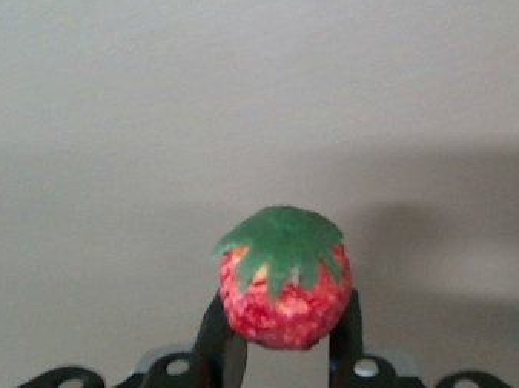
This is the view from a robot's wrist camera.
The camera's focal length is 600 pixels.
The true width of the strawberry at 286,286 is 1.3 in.
